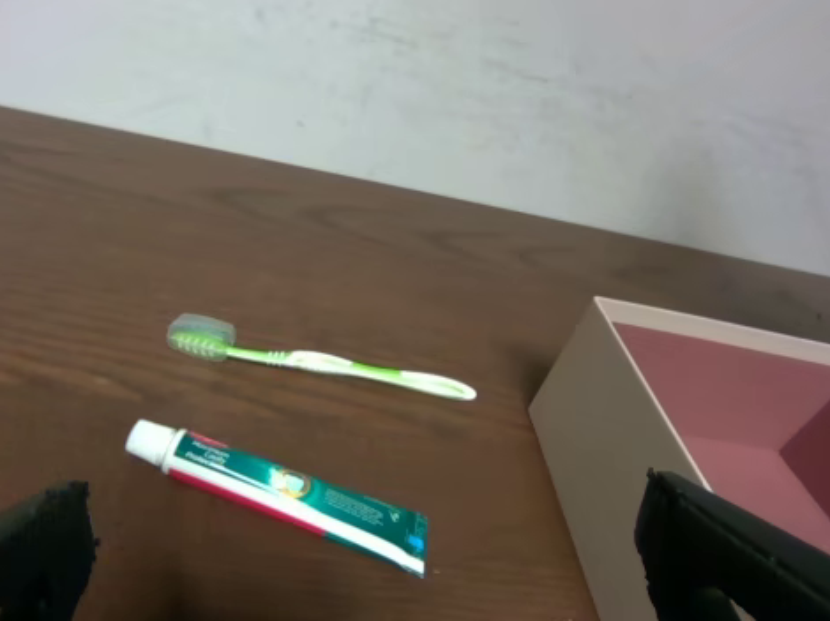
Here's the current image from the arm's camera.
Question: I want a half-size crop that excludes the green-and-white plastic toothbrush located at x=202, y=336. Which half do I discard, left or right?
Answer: Left.

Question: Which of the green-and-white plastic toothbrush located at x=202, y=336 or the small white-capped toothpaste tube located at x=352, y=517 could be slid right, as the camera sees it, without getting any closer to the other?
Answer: The small white-capped toothpaste tube.

